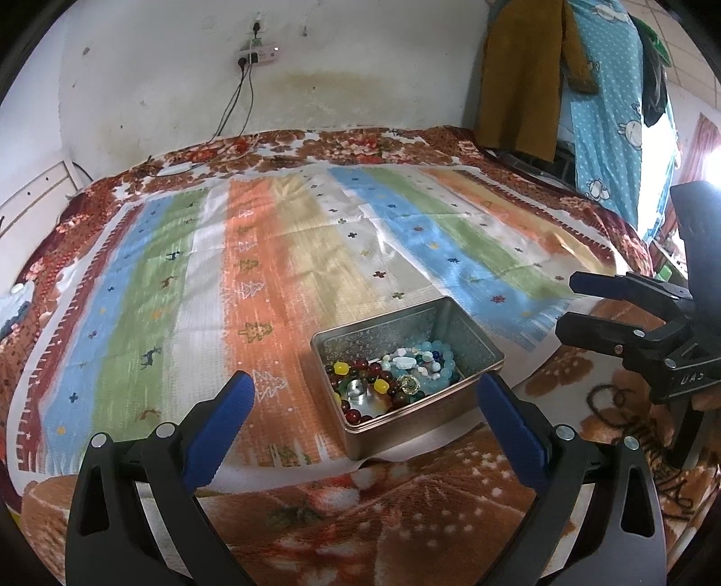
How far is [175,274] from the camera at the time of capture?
379 mm

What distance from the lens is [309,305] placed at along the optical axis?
0.353 m

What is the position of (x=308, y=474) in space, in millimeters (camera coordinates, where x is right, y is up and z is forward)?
(-46, -144, 189)

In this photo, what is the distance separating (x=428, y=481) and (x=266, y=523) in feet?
0.307

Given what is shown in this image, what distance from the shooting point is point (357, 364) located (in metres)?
0.260

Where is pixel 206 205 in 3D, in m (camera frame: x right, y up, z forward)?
(-0.404, 0.234, 0.591)

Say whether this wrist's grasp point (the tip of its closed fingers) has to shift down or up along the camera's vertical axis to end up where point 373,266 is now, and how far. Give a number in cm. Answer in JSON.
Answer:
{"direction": "up", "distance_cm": 8.4}

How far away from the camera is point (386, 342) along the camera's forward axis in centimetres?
27.1

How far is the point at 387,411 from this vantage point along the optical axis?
0.779 ft

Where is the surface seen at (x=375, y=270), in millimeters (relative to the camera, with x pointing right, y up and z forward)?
(15, 42, 425)

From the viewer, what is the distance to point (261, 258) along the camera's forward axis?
0.430 m

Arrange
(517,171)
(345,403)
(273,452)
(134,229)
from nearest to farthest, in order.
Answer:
(273,452) < (345,403) < (134,229) < (517,171)

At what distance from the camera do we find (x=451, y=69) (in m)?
1.045

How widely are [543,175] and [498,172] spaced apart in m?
0.250

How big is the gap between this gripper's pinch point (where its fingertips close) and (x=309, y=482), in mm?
82

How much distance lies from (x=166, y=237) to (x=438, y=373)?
0.577m

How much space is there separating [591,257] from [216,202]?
973mm

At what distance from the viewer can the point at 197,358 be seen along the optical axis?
0.264m

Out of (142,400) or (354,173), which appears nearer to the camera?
(142,400)

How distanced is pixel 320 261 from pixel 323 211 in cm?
18.9

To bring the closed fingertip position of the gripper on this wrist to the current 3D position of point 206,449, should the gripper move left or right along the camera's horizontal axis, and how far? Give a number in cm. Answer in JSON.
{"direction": "left", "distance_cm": 4.6}

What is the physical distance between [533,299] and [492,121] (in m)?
1.160

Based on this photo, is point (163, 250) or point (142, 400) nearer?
point (142, 400)

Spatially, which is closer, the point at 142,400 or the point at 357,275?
the point at 142,400

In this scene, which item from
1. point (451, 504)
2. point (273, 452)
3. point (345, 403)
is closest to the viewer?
point (451, 504)

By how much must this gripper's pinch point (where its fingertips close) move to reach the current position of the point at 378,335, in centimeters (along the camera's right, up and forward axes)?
(1.2, -0.1, 13.0)

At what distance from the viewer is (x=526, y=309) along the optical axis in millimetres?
347
